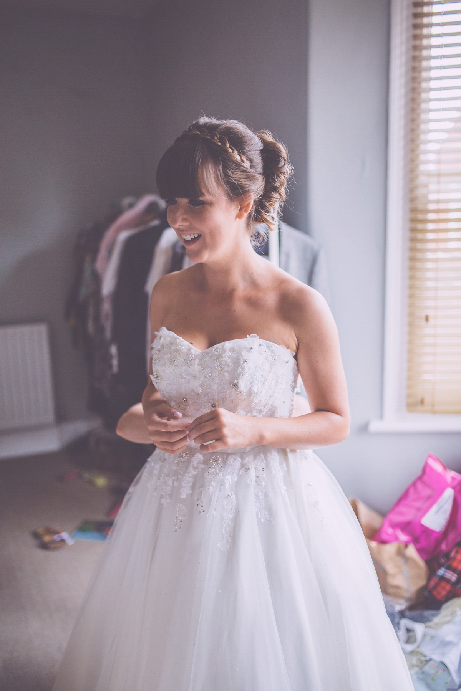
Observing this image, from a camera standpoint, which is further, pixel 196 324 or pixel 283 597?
pixel 196 324

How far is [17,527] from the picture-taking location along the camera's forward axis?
7.80ft

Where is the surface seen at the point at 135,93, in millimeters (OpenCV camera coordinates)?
(-604, -1601, 3104)

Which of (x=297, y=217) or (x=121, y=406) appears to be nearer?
(x=297, y=217)

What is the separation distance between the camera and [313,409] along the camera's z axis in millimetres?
1098

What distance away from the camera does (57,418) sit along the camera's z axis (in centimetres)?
337

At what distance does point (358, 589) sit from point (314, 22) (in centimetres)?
179

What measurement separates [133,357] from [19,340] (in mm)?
1198

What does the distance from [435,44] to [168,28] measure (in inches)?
58.5

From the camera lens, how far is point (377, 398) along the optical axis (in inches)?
76.9

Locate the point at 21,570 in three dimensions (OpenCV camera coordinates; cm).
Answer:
(-88, 94, 205)

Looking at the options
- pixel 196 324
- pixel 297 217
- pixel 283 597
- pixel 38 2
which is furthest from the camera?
pixel 38 2

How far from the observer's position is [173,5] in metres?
2.49

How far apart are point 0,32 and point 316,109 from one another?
7.16 feet

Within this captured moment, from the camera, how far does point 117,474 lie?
288cm

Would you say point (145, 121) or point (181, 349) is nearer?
point (181, 349)

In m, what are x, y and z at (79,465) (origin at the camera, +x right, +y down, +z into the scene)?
(-0.94, 0.75, 3.05)

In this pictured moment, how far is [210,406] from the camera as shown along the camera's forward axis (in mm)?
1062

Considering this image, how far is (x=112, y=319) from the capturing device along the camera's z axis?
7.91 feet

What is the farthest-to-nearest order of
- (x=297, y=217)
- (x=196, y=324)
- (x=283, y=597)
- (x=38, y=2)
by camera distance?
1. (x=38, y=2)
2. (x=297, y=217)
3. (x=196, y=324)
4. (x=283, y=597)

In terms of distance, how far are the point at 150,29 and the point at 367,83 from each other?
69.9 inches

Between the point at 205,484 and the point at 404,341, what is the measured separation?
125 cm

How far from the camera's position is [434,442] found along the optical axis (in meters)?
1.97
